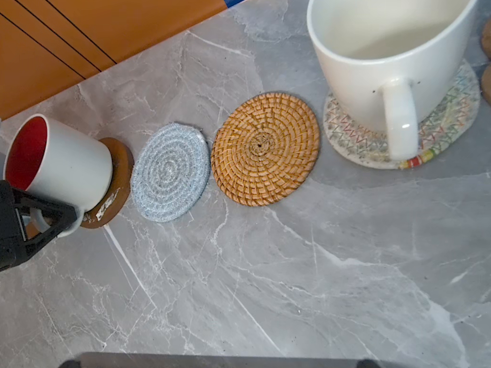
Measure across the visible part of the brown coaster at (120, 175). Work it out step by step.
Physical size ≈ 9.9 cm
Edges: (102, 226), (120, 141)
Size in the image = √((120 − 102)² + (226 − 141)²) = 87 px
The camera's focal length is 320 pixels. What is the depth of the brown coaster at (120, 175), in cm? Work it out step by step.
Distance from the camera = focal length × physical size / size in the image = 320 × 9.9 / 87 = 36.4 cm
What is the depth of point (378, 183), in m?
0.244
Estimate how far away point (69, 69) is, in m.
0.526
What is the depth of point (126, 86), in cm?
44.6
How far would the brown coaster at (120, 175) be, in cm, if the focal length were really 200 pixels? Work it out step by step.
Distance from the camera = focal length × physical size / size in the image = 200 × 9.9 / 87 = 22.8 cm
